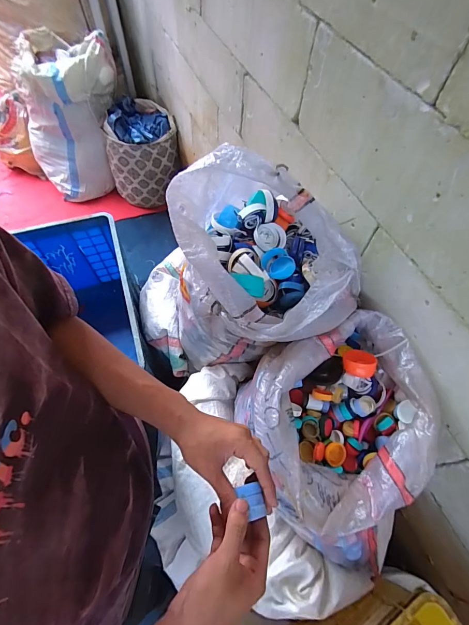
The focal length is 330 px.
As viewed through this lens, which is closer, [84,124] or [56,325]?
[56,325]

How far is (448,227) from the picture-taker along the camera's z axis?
1.520 ft

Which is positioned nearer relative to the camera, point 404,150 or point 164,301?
point 404,150

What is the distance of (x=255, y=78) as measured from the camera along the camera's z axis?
818mm

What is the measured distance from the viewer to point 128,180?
187.8cm

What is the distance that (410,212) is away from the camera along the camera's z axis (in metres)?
0.51

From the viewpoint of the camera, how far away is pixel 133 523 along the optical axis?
440 mm

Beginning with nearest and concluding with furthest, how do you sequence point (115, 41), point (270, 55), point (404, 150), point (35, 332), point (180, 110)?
point (35, 332), point (404, 150), point (270, 55), point (180, 110), point (115, 41)

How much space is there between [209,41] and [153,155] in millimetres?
756

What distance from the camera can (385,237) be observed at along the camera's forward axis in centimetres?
59.0

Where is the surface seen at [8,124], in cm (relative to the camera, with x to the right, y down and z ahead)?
(-139.1, -117.5, 204.5)

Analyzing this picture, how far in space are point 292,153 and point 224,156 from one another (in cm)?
31.5

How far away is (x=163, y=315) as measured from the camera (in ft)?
3.49

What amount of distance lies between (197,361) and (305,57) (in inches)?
31.37

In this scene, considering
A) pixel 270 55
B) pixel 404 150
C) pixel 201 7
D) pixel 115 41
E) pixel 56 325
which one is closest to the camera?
pixel 56 325

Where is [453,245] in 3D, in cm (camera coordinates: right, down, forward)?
(32.1, -10.0, 46.6)

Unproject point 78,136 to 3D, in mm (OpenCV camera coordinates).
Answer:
(-834, -957, 1770)

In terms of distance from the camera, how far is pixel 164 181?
1864 millimetres

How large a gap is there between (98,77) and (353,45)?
1540mm

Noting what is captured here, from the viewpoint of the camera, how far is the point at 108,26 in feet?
5.72

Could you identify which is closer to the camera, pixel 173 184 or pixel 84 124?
pixel 173 184

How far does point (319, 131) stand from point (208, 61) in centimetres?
69.4

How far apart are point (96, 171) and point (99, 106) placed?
1.126ft
